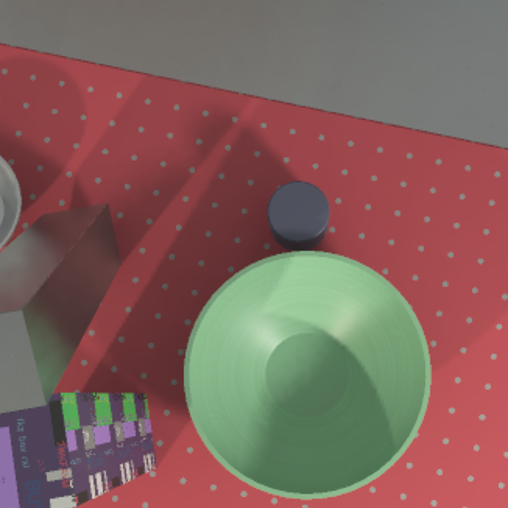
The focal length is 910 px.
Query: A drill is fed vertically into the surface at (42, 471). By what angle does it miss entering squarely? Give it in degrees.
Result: Approximately 0 deg
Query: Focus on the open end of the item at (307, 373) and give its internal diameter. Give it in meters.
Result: Approximately 0.14 m
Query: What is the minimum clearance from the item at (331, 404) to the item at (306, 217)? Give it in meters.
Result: Approximately 0.01 m
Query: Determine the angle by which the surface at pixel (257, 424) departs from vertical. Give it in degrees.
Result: Approximately 51 deg
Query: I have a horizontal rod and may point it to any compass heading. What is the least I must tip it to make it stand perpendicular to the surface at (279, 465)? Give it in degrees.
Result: Approximately 43 deg
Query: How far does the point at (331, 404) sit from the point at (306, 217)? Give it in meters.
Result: Approximately 0.12 m
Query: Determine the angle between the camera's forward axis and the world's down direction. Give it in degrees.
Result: Approximately 9 deg
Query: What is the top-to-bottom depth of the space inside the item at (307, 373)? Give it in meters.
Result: Approximately 0.05 m
